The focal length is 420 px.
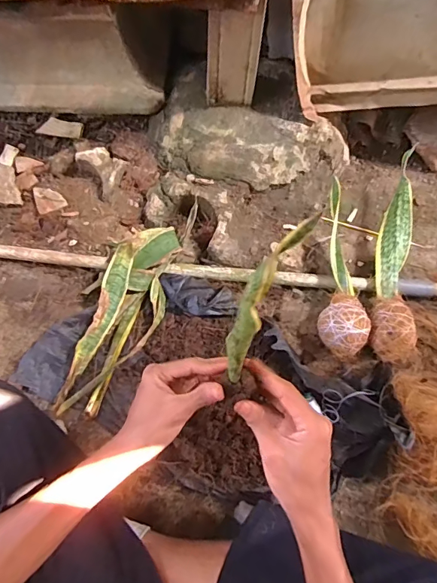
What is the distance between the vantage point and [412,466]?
1.939 ft

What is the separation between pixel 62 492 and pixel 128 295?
1.103 feet

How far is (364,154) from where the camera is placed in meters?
0.858

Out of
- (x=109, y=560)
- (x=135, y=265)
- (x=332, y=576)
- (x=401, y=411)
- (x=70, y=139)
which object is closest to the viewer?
(x=332, y=576)

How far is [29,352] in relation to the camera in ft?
2.183

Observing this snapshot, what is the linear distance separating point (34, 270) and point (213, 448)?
1.409 feet

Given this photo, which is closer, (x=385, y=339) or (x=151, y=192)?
(x=385, y=339)

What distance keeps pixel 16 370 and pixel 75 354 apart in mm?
99

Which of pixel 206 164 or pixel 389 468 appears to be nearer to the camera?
pixel 389 468

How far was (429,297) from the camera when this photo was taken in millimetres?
750

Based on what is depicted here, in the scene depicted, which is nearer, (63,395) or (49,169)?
(63,395)

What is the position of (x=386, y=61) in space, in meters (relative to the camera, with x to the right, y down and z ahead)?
(0.267, -0.366, 0.655)

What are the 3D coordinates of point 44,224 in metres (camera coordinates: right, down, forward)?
(-0.311, -0.120, 0.732)

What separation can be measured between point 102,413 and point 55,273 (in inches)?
10.27

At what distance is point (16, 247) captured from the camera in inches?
28.35

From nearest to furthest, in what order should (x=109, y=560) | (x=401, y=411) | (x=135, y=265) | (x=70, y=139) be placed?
(x=109, y=560) → (x=401, y=411) → (x=135, y=265) → (x=70, y=139)

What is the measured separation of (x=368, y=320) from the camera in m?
0.647

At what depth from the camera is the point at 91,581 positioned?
0.472m

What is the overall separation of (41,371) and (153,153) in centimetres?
41.7

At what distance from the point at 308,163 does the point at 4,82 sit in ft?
1.899

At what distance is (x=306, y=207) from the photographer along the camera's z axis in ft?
2.526

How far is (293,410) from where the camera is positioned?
388mm

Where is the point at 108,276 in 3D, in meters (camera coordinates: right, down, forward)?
(-0.177, -0.025, 0.670)
